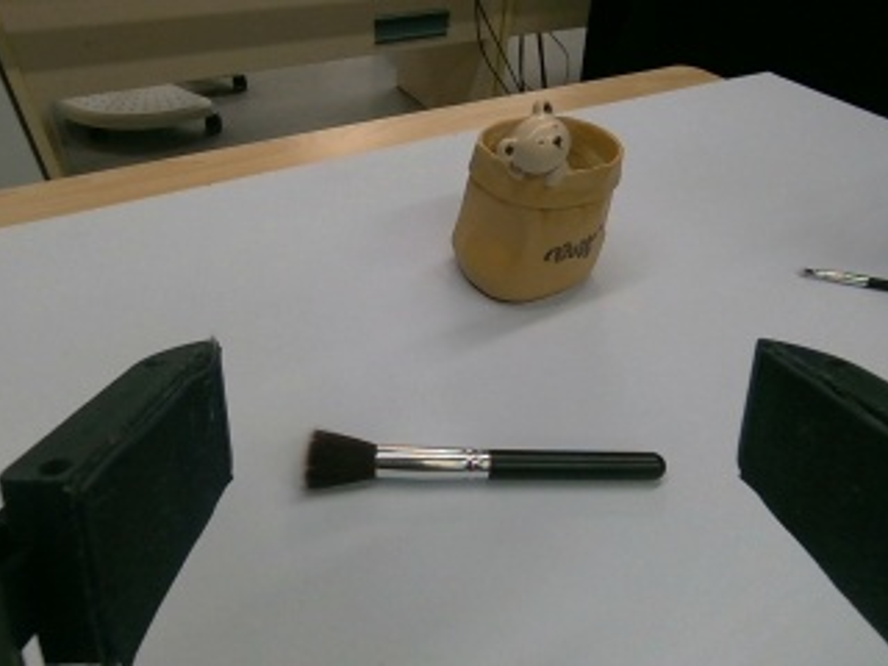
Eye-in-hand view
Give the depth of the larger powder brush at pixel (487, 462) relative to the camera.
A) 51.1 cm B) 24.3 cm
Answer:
B
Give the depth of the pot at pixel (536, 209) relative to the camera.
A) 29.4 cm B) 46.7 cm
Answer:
A
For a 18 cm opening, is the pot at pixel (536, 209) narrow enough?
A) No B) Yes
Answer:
B
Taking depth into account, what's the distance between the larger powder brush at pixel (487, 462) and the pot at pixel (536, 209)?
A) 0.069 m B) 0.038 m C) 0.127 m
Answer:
C
